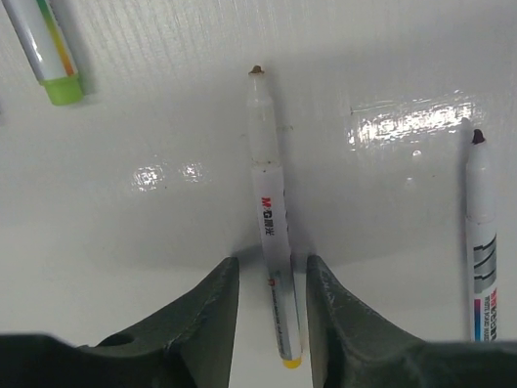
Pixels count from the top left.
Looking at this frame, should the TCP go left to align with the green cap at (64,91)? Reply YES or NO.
YES
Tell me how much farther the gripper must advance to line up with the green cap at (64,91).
1.4 centimetres
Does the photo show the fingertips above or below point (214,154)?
below
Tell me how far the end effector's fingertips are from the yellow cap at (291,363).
5.7 centimetres
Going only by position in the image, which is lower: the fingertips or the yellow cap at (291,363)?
the yellow cap at (291,363)
